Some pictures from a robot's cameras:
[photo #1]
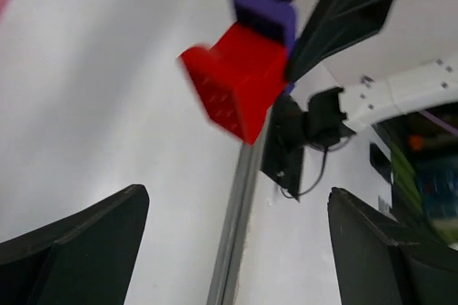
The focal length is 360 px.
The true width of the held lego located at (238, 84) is 0.050m.
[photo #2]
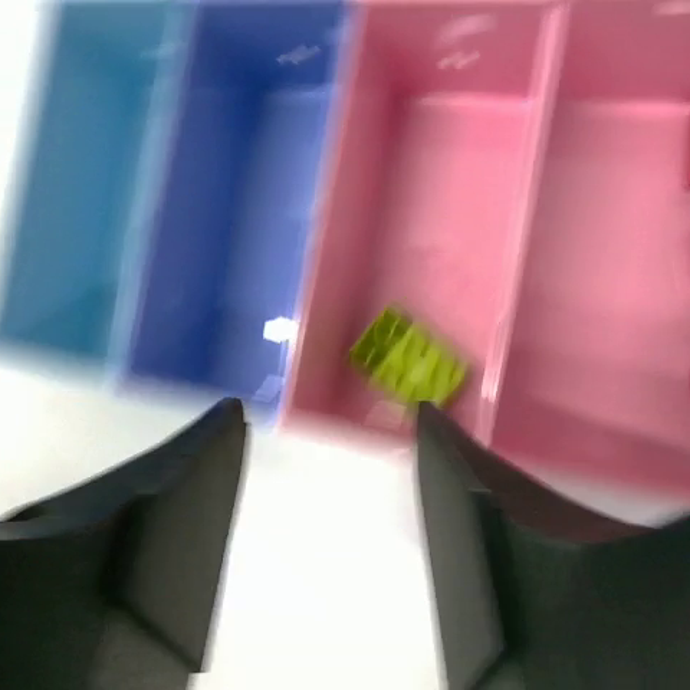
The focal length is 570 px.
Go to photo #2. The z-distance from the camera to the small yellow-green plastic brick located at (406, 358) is 0.249m.
